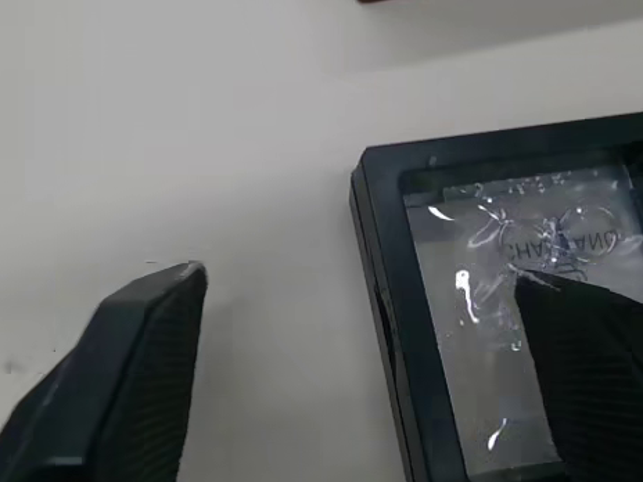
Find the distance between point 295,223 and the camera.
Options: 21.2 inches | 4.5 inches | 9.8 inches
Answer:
4.5 inches
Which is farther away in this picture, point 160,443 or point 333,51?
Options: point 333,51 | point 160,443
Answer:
point 333,51
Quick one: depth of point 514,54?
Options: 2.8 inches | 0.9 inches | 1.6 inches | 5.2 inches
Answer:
5.2 inches
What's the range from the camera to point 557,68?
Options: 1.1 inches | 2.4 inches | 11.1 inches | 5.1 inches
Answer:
5.1 inches
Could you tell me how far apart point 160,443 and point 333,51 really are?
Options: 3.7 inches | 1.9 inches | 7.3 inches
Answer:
3.7 inches
